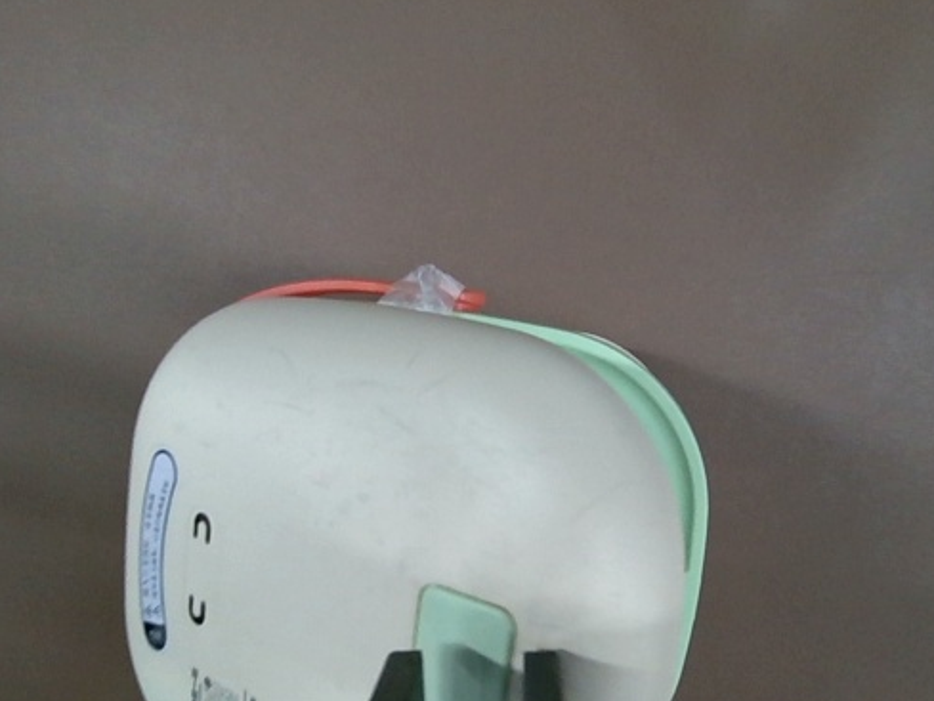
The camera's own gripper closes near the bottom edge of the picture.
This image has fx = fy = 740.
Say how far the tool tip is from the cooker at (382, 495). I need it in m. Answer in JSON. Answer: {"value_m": 0.044}
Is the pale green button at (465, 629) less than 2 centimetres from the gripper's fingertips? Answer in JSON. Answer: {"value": true}
